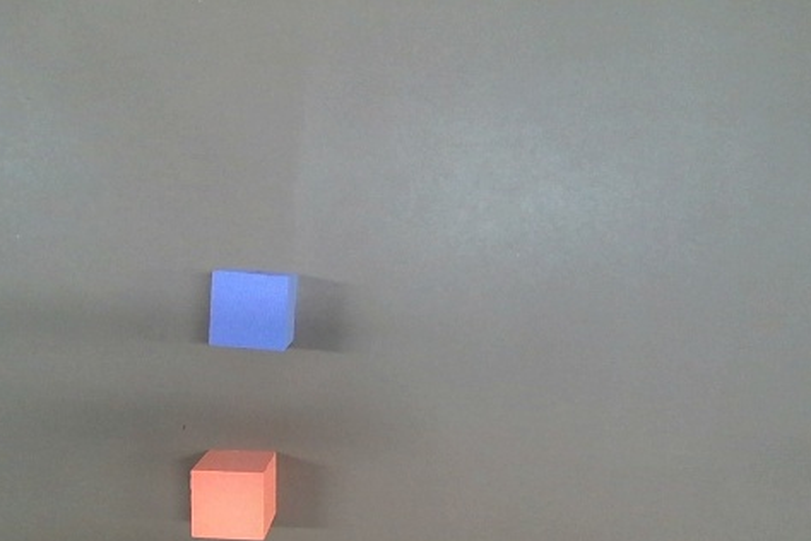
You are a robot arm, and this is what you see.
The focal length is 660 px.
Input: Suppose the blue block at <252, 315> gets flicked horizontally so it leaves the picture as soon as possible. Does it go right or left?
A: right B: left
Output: B
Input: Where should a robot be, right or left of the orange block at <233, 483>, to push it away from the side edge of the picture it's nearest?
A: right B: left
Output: B
